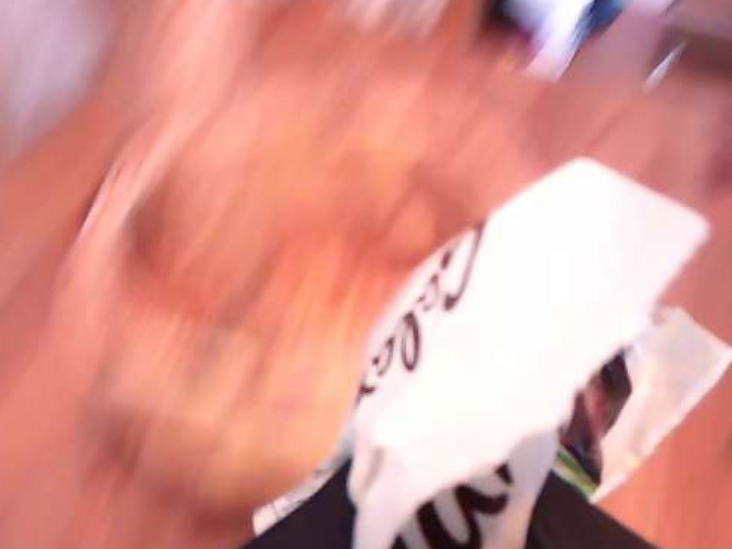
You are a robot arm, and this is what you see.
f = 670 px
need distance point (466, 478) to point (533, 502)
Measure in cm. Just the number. 1.5
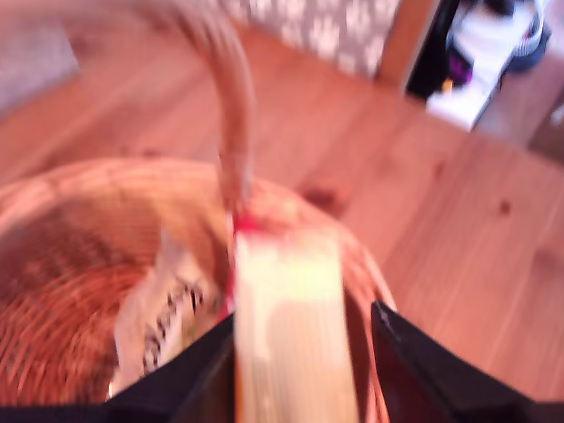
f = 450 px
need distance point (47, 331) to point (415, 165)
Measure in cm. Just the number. 29.8
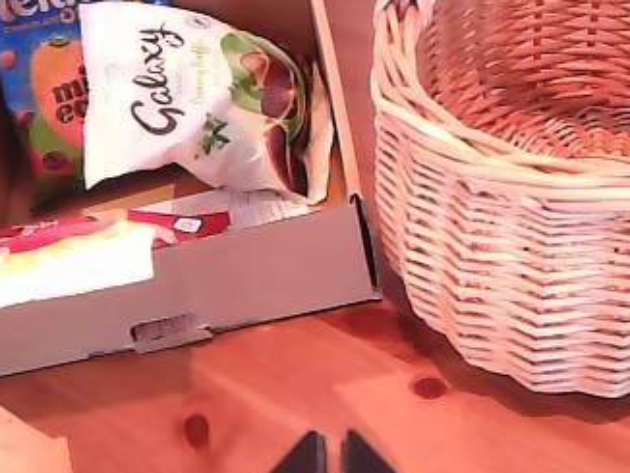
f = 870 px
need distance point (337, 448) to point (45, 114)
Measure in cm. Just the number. 40.5
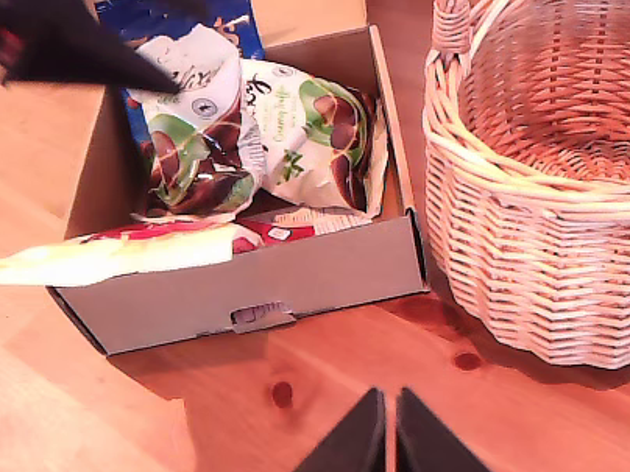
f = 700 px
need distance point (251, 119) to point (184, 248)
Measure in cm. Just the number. 13.3
